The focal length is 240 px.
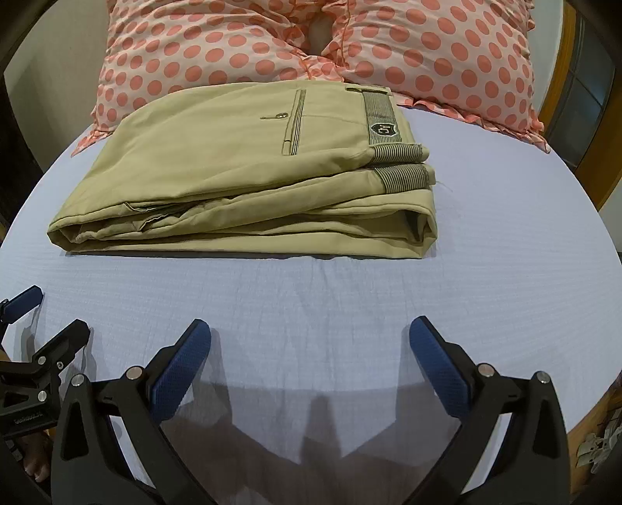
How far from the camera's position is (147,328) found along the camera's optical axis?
11.7 cm

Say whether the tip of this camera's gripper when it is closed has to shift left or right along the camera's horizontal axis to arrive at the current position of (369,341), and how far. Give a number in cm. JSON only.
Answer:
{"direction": "right", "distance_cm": 2.8}

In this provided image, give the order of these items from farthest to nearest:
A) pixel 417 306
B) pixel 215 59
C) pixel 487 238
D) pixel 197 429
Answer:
pixel 215 59
pixel 487 238
pixel 417 306
pixel 197 429

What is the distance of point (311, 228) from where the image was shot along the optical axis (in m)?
0.14

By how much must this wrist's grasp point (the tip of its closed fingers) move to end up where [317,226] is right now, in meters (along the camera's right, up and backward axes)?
(0.003, 0.052, -0.007)

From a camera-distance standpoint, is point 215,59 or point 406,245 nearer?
point 406,245

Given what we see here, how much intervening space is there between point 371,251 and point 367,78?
0.870 ft

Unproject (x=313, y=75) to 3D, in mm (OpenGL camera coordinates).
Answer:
(4, 259, -278)

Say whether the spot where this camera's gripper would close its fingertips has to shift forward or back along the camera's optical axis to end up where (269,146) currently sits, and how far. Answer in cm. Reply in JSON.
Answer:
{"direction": "forward", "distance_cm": 2.2}

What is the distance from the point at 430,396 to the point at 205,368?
11.2cm

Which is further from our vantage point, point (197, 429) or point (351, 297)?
point (351, 297)

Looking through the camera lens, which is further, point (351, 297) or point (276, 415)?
point (351, 297)

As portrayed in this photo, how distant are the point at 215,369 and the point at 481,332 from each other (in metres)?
0.14

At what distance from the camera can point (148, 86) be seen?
22.8 cm

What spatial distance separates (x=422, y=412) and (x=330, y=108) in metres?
0.22

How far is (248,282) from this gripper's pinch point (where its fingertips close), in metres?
0.04

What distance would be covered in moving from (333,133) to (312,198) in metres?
0.07

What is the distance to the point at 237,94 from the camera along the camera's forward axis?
0.20 metres

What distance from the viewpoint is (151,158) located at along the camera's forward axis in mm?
152

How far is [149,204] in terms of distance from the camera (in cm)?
12.8

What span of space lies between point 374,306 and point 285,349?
0.05 meters

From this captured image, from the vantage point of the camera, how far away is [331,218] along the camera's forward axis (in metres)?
0.14

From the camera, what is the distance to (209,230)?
0.444 ft

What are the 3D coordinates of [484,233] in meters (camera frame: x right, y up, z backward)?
(0.134, 0.016, -0.148)

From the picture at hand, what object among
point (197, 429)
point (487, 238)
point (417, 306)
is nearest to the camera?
point (197, 429)

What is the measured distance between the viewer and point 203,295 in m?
0.13

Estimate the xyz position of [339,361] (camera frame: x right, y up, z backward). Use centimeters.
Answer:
(1.4, -5.1, -10.5)
